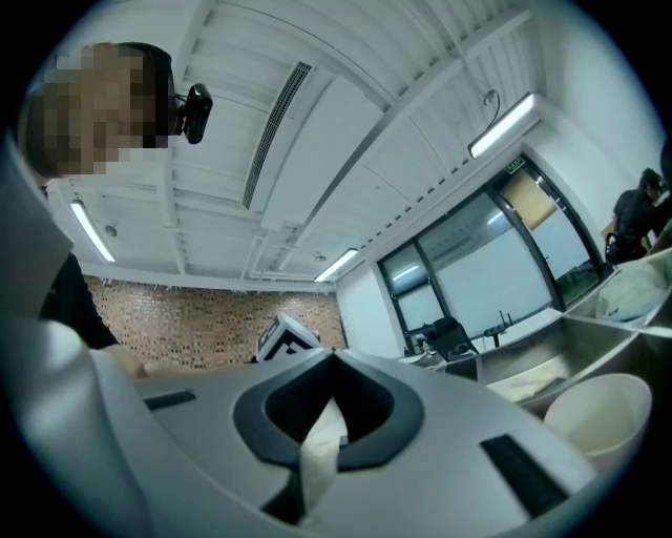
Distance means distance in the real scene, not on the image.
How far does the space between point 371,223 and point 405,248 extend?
97.2 centimetres

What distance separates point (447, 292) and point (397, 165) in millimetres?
2193

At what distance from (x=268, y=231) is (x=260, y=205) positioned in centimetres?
48.9

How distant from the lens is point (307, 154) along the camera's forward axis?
1.199 metres

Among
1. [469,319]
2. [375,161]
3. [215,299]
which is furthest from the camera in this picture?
[215,299]

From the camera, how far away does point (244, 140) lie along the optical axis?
1162 mm

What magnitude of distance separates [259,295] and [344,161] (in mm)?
2816

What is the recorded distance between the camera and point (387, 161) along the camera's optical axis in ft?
5.704

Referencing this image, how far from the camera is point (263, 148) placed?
3.605 ft

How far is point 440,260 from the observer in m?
2.584

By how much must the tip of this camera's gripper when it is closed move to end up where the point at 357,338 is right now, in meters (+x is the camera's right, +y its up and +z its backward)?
(0.453, -1.464, -3.146)

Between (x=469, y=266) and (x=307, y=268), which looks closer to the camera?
(x=469, y=266)

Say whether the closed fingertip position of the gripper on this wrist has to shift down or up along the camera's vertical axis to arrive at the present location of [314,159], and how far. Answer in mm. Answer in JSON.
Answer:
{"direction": "up", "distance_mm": 1037}

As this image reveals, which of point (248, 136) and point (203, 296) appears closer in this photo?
point (248, 136)

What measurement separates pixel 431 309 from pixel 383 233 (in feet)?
5.610

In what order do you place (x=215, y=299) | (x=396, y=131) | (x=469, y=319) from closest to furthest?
(x=396, y=131) < (x=469, y=319) < (x=215, y=299)

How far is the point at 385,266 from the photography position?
3.466 m

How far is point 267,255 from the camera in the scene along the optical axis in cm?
283.1

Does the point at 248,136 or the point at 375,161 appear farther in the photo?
the point at 375,161

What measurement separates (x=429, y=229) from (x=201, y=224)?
3.838m

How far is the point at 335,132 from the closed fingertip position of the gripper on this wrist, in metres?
1.522

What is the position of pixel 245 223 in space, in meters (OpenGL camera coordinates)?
(-1.314, 0.653, -2.046)

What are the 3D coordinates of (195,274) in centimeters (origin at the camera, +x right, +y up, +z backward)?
(-273.9, -11.6, -248.7)

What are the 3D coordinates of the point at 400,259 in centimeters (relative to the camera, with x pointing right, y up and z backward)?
(134.5, 20.7, -321.2)

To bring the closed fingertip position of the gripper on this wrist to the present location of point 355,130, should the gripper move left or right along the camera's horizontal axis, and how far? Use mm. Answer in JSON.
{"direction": "right", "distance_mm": 163}

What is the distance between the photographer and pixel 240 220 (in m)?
1.965

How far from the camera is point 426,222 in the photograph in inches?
107.26
